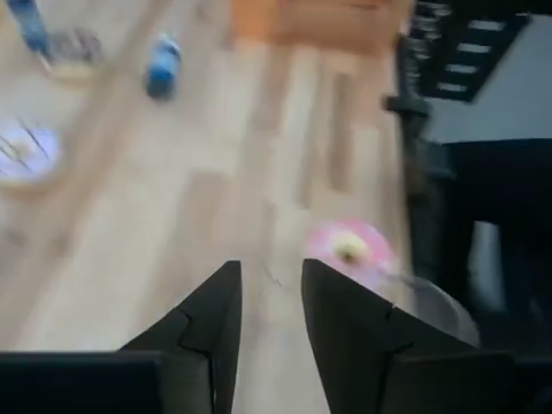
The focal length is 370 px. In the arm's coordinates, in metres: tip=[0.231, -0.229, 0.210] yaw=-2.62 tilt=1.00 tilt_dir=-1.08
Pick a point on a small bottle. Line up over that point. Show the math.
Small bottle: at (163, 68)
Going straight down, the gripper lands at: (241, 409)
Gap right in the image ≈ -0.099 m
Gap up in the image ≈ 0.368 m
Image right, in the arm's axes = (cos(yaw), sin(yaw)) = (cos(-2.62), sin(-2.62)) = (-0.867, -0.498)
Image up, in the arm's axes = (-sin(yaw), cos(yaw)) = (0.498, -0.867)
Move = gap right * image right + gap up * image up = -0.099 * (-0.867, -0.498) + 0.368 * (0.498, -0.867) = (0.269, -0.270) m
New position = tip + move = (0.231, -0.229) + (0.269, -0.270) = (0.500, -0.499) m
Length of the move = sqrt(0.269^2 + (-0.270)^2) = 0.381 m
Lined up already (within 0.02 m)? 0.381 >= 0.02, so no
